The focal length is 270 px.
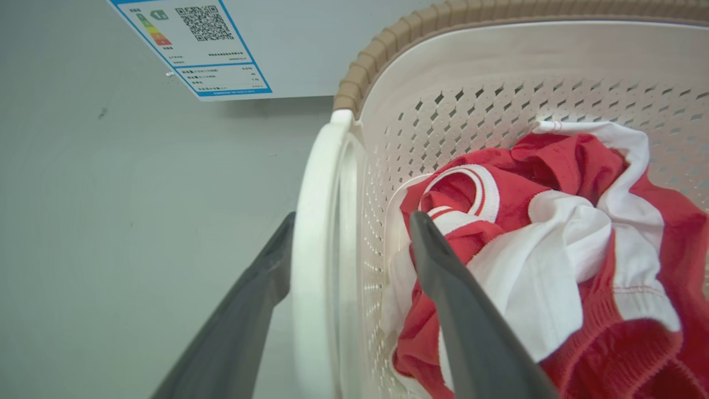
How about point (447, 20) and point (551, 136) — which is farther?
point (551, 136)

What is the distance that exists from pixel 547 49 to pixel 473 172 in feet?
0.236

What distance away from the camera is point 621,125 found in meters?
0.169

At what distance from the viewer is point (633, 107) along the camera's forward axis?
6.31 inches

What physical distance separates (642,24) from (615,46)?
0.013 m

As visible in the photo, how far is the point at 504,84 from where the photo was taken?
15.2cm

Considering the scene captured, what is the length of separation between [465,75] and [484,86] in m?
0.016

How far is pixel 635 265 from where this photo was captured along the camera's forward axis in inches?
4.29

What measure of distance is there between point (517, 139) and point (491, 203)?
66 millimetres

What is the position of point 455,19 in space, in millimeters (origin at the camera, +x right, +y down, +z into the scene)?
(46, -88, 120)

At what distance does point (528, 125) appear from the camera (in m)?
0.177

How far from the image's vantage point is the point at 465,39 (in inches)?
4.99

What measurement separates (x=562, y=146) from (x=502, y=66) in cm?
6.7

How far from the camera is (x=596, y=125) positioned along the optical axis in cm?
17.0

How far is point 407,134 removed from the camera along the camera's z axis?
165 mm

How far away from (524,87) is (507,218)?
0.252ft

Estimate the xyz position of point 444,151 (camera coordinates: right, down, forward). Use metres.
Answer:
(0.063, -0.042, 0.188)

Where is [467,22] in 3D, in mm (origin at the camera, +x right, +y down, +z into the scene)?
(53, -88, 123)

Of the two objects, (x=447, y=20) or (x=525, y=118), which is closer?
(x=447, y=20)

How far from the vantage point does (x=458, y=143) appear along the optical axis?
185mm

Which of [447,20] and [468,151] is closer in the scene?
[447,20]
